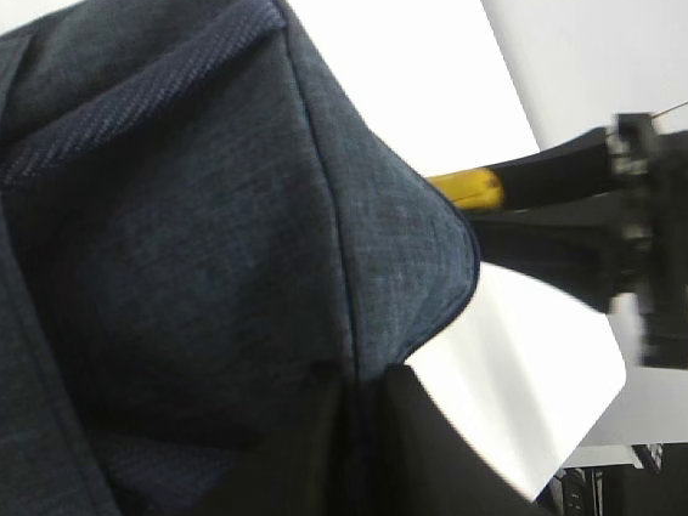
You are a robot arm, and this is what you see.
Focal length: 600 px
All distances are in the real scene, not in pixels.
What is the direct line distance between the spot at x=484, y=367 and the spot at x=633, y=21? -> That's roughly 457 millimetres.
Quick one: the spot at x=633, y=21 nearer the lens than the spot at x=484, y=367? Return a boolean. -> False
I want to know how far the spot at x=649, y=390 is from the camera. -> Depth: 858 millimetres.
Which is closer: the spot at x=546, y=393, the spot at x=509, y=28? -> The spot at x=546, y=393 is in front.
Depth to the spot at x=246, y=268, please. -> About 111 millimetres from the camera.
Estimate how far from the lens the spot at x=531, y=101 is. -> I'd say 798 millimetres.
